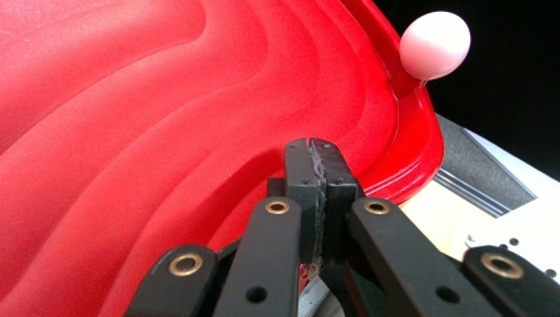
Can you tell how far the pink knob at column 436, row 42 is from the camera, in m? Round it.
0.13 m
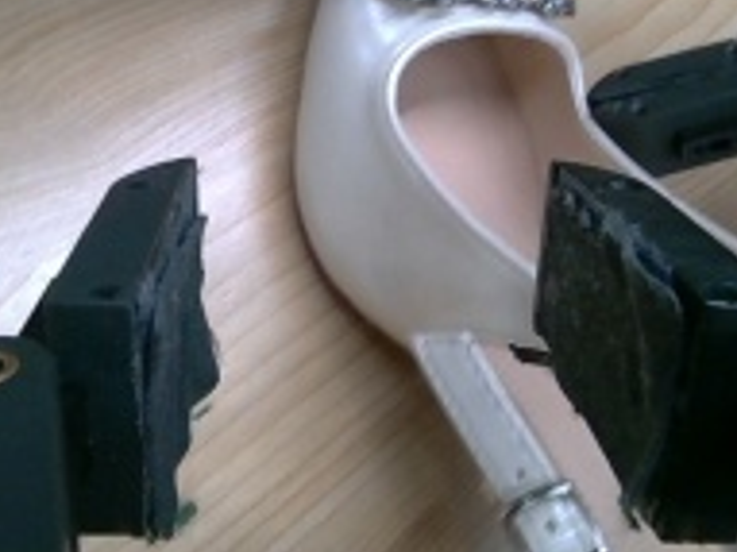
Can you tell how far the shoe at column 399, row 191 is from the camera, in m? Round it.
0.18 m
